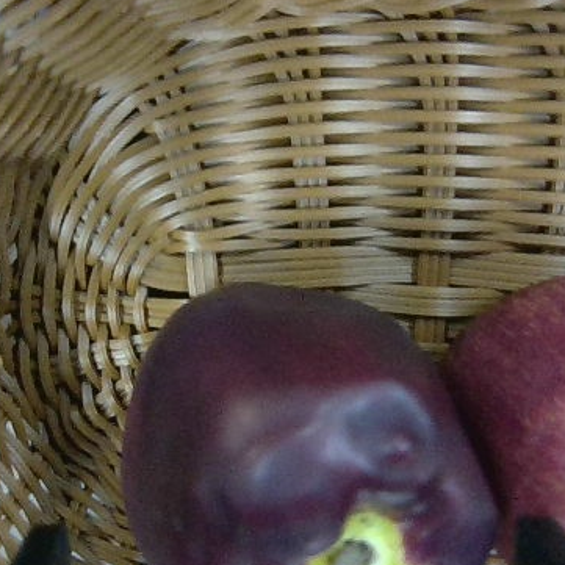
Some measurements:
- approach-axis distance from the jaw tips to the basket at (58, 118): 4cm.
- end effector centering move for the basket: Left: 6cm / up: 9cm.
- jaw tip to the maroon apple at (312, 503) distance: 3cm.
